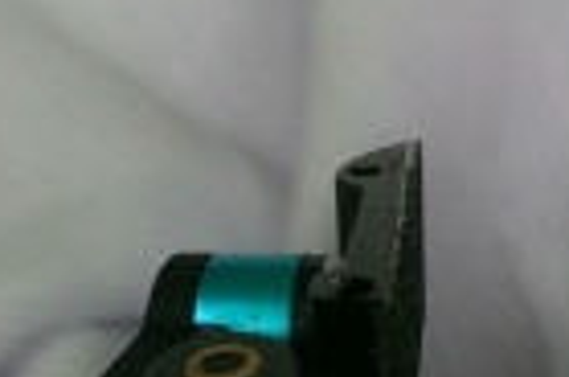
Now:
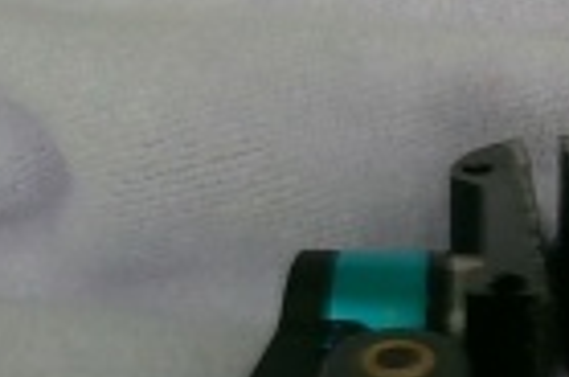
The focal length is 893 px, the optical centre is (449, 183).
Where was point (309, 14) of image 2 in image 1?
[484, 108]
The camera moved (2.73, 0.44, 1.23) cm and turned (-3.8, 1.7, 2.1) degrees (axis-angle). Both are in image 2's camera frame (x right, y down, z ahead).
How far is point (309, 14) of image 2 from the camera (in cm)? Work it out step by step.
Same point in image 1: (484, 108)
Lens distortion: small
With the camera's turn undone = (484, 108) rotated by (3.8, -1.7, -2.1) degrees = (454, 47)
Disparity in x = 454 - 309 = 145 px
Pixels from centre = 454 - 449 = 5 px
Depth = (focal length · move right - pixels from centre · move ahead) / disparity = (893 · 2.73 - 5 · 1.23) / 145 = (2437.89 - 6.15) / 145 = 2431.74 / 145 = 16.8 cm
